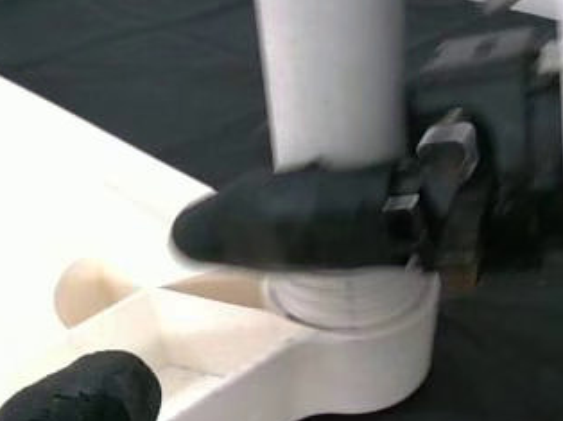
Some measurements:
<question>Work out whether the spot at (239,266) or the spot at (519,321) is the more distant one.</question>
<answer>The spot at (519,321) is the more distant one.</answer>
<question>Between the spot at (52,54) and the socket collar at (352,350), which is at greater depth?</question>
<answer>The spot at (52,54) is the more distant one.</answer>
<question>how far past the spot at (493,242) is the spot at (366,316), depth-wise
Measure in centimeters.</question>
<answer>Something like 4.7 centimeters.</answer>
